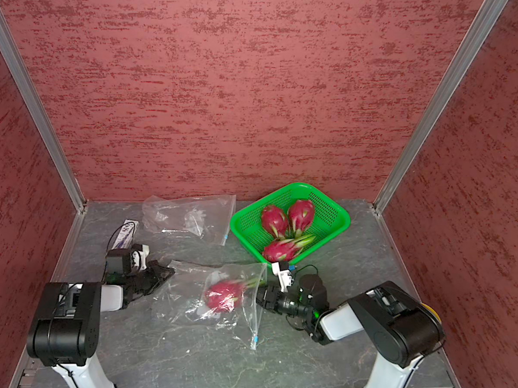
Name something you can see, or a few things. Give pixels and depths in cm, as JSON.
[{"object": "green plastic basket", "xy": [331, 218], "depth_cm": 113.0}]
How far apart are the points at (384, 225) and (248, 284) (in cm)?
68.2
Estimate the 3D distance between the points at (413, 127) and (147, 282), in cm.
96.8
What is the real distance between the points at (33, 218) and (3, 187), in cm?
15.6
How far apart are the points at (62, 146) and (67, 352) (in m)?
0.809
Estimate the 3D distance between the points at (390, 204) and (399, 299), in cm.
79.2
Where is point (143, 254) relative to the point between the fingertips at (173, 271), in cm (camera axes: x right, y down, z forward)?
-8.4, -5.6, -4.0
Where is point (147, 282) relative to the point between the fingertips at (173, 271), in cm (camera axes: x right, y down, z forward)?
-5.9, 1.9, -10.2
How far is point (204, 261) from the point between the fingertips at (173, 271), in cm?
13.2
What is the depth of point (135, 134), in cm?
102.7
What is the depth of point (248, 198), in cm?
125.4
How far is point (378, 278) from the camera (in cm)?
103.2
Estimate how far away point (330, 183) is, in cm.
118.8
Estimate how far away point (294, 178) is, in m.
1.163
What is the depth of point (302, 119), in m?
0.980
